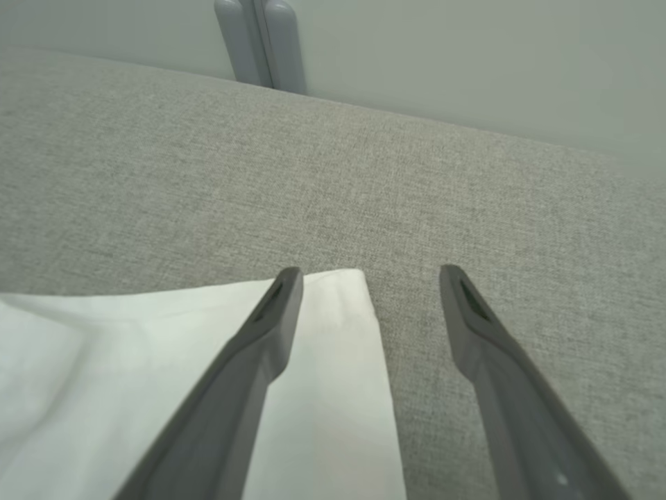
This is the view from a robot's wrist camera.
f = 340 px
Determine whether the spot at pixel [535, 246] is positioned farther from the camera than the spot at pixel [414, 366]. Format: JSON Answer: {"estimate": true}
Between the spot at pixel [490, 352] and the spot at pixel [594, 369], how much farther out is the latter? Give it in cm. Format: JSON Answer: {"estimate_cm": 3.6}
How far away from the viewer does the spot at pixel [479, 164] sit? Give it in cm. Format: JSON Answer: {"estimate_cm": 15.9}
From where the camera is, is the spot at pixel [626, 467] the more distant one compared to the spot at pixel [381, 196]? Format: JSON Answer: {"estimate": false}
Could you tell me how far apart the spot at pixel [414, 366] and the spot at pixel [594, 369] really are? Give it in cm. Format: JSON Answer: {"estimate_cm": 6.3}
